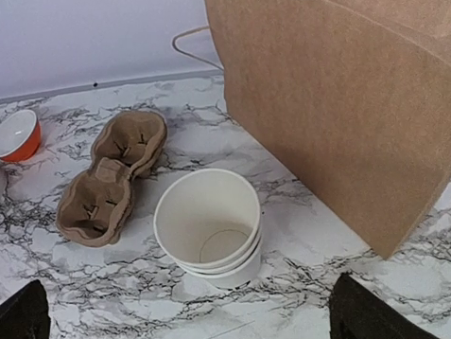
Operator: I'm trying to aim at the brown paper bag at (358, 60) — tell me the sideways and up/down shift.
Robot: In the plane normal to the approach direction, the tool must move to align with the brown paper bag by 120 millimetres to the right and 48 millimetres up.
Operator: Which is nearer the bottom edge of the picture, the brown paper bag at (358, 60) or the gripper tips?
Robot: The gripper tips are closer to the bottom edge than the brown paper bag at (358, 60).
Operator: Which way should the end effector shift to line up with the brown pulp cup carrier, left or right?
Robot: Relative to the gripper, the brown pulp cup carrier is on the left.
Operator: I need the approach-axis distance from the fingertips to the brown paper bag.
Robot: Along where the gripper points, the separation between its tips and the brown paper bag is 143 millimetres.
